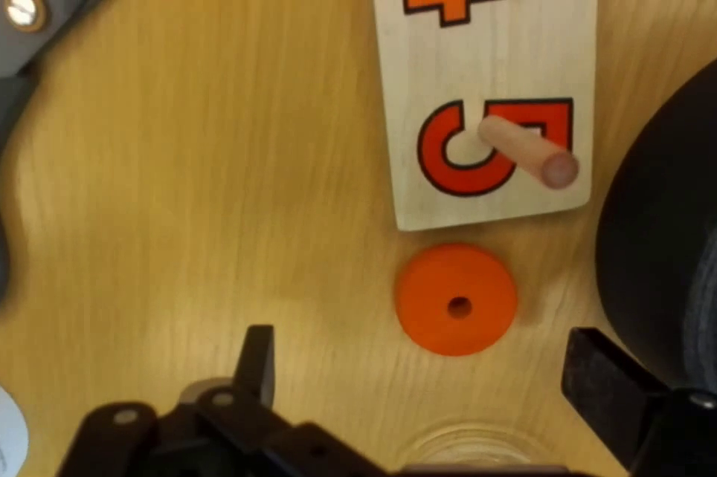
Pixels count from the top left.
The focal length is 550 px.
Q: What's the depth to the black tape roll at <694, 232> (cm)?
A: 11.8 cm
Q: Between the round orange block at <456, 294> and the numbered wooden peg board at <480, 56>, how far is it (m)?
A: 0.066 m
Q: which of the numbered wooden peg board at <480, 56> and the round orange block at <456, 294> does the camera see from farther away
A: the round orange block
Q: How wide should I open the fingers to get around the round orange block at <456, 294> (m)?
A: 0.036 m
